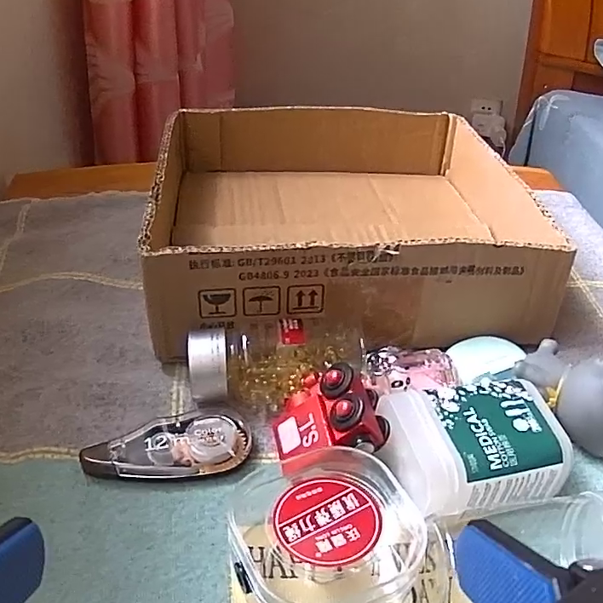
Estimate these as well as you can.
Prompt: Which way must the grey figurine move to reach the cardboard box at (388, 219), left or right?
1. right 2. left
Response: 2. left

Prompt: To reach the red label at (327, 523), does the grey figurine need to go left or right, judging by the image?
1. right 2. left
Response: 2. left

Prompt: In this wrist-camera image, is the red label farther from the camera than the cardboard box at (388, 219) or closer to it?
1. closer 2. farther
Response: 1. closer

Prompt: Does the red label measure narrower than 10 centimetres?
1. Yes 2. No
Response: 1. Yes

